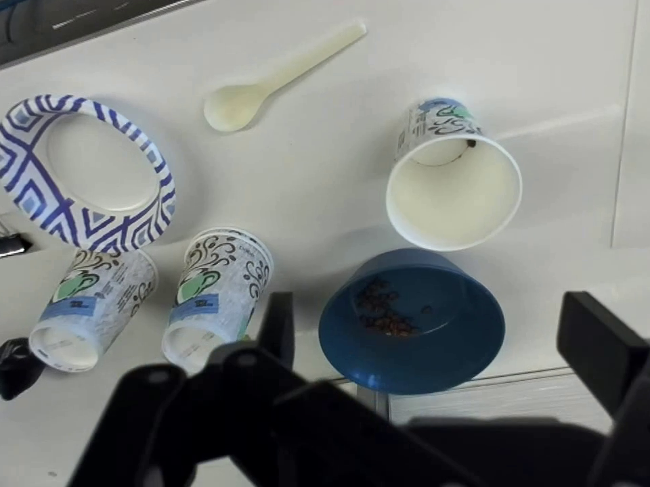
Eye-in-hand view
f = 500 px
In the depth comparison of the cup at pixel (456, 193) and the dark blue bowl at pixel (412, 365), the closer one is the cup.
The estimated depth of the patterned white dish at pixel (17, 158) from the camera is 44.1 centimetres.
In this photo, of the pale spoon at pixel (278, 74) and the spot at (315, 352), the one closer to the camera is the pale spoon at pixel (278, 74).
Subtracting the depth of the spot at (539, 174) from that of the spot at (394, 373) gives 10.4 centimetres.
